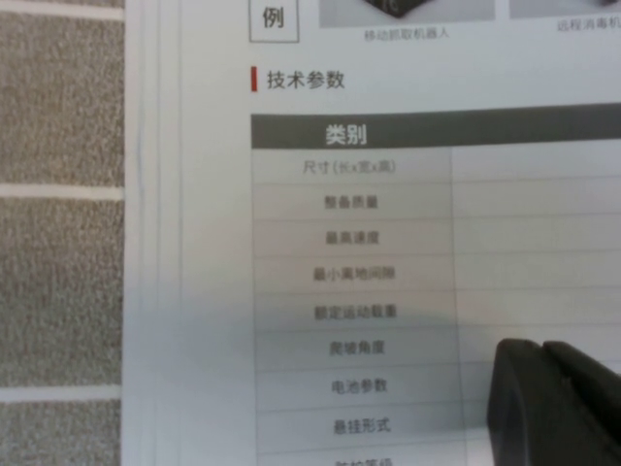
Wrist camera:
**Any idea how far the book at column 388, row 194 is from the surface at column 106, row 326?**
My estimate is 69 millimetres.

**The surface at column 412, row 30 is how far from the camera?**
Roughly 140 millimetres.

**Can you tell how far the book at column 388, row 194 is from the camera?**
That's 133 millimetres.

**depth of the surface at column 106, row 326**
Roughly 127 millimetres from the viewpoint.

**Where along the depth axis is the surface at column 106, row 384, counting from the camera?**
I'd say 125 millimetres.

**Measure the surface at column 106, row 384 to the surface at column 36, row 294, straight line.**
~24 millimetres

